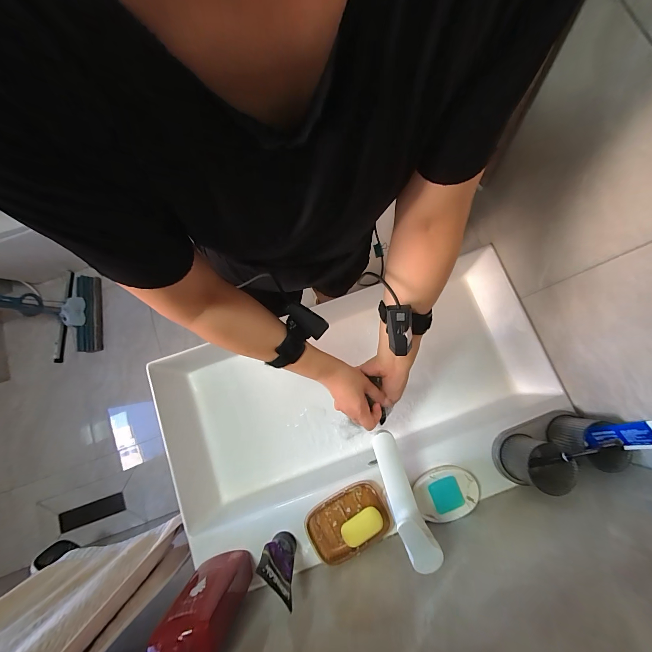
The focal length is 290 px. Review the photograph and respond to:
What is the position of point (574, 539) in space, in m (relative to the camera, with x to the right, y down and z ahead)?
(0.331, 0.285, 0.389)

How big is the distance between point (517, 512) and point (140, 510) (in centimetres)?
158.0

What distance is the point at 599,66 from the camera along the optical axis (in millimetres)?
350

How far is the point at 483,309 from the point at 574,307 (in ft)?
0.656

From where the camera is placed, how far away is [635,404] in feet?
1.516

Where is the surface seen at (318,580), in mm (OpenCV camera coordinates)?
(-14, 445, 516)

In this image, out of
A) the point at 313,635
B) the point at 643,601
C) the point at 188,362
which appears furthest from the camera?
the point at 188,362

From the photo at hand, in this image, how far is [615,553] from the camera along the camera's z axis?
36.0 centimetres

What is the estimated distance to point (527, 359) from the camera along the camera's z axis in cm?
63.3

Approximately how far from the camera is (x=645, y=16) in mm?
304

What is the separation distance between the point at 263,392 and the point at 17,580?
1750 mm

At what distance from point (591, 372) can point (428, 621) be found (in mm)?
475

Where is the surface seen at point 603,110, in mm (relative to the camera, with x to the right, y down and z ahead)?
(352, -274, 364)

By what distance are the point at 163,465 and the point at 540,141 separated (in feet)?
6.138

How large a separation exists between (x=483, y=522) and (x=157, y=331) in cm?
153.6

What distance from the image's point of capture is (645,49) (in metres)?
0.313

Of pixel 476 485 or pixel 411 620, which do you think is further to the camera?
pixel 476 485

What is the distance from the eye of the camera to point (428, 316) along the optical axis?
0.440 m

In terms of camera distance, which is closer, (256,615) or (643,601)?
(643,601)

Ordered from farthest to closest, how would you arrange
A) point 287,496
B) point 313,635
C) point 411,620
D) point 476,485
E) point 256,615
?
point 287,496 → point 476,485 → point 256,615 → point 313,635 → point 411,620

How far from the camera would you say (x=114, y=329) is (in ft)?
4.855

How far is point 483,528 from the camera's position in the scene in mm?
484

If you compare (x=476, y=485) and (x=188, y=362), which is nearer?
(x=476, y=485)
